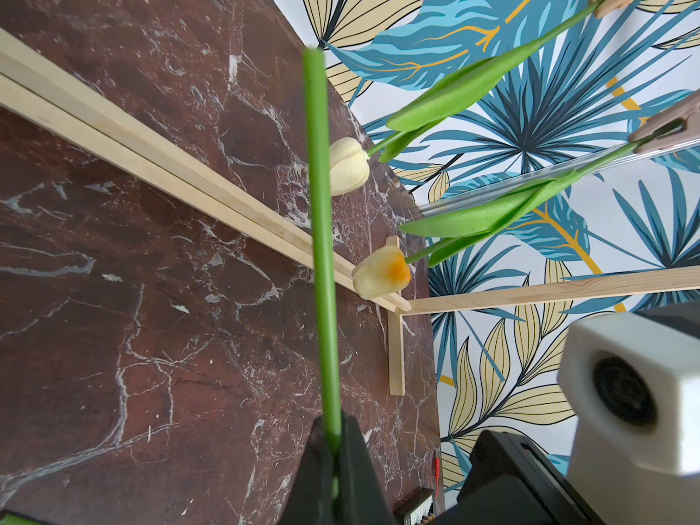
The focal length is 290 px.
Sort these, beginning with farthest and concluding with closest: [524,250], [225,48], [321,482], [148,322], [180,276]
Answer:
[524,250]
[225,48]
[180,276]
[148,322]
[321,482]

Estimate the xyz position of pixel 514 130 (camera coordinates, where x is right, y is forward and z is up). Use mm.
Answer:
(353, 657, 269)

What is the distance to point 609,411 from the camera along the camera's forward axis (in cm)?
9.3

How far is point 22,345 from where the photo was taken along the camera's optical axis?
14.4 centimetres

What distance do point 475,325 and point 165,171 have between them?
739 millimetres

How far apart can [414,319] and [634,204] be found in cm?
52.8

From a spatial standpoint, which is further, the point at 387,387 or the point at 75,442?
the point at 387,387

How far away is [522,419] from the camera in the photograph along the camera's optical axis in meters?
0.648

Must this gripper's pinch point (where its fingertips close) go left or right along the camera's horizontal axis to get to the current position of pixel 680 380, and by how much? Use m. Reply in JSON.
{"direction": "right", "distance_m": 0.083}

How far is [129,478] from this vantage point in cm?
17.5

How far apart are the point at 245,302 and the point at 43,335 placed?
139 millimetres

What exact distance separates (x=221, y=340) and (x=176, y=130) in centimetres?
17.0

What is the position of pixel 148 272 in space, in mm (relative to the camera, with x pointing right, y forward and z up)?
(-145, 203, -7)

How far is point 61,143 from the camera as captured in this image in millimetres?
171

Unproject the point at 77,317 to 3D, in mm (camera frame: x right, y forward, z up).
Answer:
(-162, 165, -31)

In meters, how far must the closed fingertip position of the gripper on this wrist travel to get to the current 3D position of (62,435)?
0.167

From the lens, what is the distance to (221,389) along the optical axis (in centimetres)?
23.7

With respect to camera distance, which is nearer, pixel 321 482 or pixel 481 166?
pixel 321 482

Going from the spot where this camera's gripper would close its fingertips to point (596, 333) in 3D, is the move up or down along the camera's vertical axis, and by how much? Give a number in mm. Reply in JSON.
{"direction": "up", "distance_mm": 30}

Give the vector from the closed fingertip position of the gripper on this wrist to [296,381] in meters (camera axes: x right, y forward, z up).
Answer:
(-0.053, 0.218, -0.070)

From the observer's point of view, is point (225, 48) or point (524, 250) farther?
point (524, 250)

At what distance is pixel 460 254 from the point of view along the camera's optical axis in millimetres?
836

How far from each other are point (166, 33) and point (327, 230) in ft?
0.983

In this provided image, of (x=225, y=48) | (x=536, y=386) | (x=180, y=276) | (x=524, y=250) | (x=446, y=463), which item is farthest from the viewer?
(x=524, y=250)

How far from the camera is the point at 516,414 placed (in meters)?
0.657

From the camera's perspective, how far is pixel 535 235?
751 millimetres

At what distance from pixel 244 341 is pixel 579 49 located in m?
0.671
